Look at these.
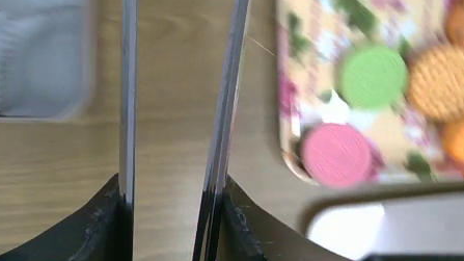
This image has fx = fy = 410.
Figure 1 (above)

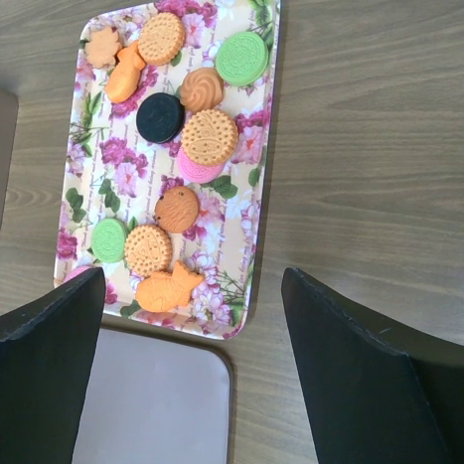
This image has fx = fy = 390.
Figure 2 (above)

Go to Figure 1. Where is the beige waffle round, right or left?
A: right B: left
A
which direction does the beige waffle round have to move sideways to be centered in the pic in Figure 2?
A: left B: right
B
